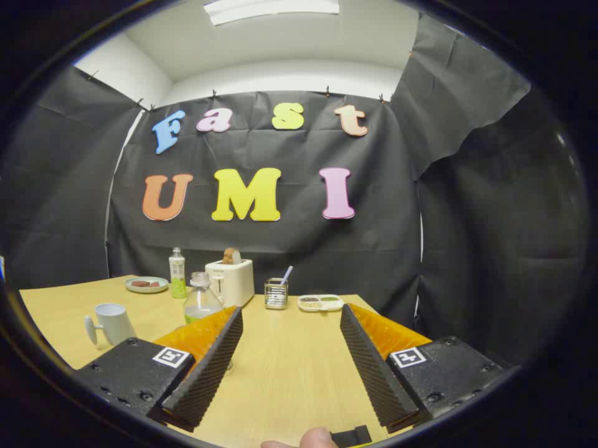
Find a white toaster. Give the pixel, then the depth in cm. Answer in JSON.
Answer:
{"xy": [231, 282], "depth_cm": 59.7}

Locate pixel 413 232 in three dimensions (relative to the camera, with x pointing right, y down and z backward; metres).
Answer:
(0.563, 0.044, -0.873)

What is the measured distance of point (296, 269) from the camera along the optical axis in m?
0.906

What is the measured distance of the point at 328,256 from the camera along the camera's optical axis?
3.001ft

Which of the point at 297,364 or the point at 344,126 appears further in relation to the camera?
the point at 344,126

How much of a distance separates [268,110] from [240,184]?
0.613 m

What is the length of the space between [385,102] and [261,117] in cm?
85.9

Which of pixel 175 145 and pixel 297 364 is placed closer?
pixel 297 364

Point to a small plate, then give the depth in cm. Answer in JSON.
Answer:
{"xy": [147, 285], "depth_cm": 62.6}

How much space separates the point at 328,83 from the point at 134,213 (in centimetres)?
165.9

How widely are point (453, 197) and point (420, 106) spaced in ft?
1.860

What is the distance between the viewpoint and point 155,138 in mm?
996

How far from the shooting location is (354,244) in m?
0.918

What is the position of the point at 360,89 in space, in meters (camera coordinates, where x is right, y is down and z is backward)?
(0.463, -1.150, -1.106)

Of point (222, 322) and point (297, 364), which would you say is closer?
point (222, 322)

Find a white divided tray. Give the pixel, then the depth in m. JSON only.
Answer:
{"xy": [319, 303], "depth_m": 0.605}

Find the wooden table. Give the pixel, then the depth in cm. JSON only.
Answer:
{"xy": [289, 373], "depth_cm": 25.1}

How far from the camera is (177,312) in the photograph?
479 millimetres

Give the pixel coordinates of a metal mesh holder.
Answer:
(276,294)

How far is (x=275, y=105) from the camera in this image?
42.40 inches

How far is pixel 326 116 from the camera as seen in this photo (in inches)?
41.78

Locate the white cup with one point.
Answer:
[113, 323]

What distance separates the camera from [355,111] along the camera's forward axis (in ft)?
3.472
